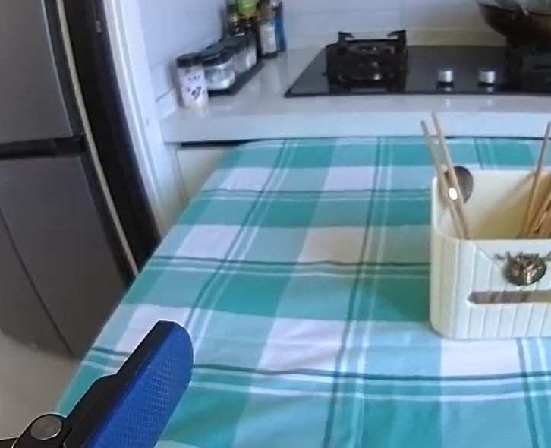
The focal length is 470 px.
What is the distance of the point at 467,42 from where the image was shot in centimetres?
118.8

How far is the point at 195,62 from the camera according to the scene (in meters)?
0.92

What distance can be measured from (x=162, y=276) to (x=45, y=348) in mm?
1218

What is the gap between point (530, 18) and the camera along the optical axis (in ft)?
2.55

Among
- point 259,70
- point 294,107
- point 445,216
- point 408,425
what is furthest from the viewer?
point 259,70

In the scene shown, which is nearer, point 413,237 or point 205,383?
point 205,383

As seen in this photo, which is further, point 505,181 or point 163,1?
point 163,1

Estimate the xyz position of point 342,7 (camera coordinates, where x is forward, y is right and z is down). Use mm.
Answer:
(1238, 172, -620)

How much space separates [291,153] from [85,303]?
79.6 centimetres

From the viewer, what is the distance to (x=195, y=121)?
36.25 inches

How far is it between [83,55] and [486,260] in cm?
80.1

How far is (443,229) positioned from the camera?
433 millimetres

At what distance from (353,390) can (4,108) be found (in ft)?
3.32

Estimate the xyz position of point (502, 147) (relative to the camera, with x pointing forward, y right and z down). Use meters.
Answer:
(0.732, 0.388, -0.131)

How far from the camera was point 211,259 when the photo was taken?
2.017 ft

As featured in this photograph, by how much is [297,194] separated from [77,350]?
110.2 cm

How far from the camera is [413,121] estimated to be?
2.597 feet

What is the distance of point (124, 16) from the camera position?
30.50 inches

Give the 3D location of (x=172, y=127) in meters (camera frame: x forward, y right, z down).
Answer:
(0.938, -0.216, -0.191)

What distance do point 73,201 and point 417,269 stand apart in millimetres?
836

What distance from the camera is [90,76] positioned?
841mm

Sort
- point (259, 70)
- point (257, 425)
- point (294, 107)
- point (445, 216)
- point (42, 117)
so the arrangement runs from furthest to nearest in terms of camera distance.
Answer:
1. point (259, 70)
2. point (42, 117)
3. point (294, 107)
4. point (445, 216)
5. point (257, 425)

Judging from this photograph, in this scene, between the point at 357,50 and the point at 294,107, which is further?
the point at 357,50
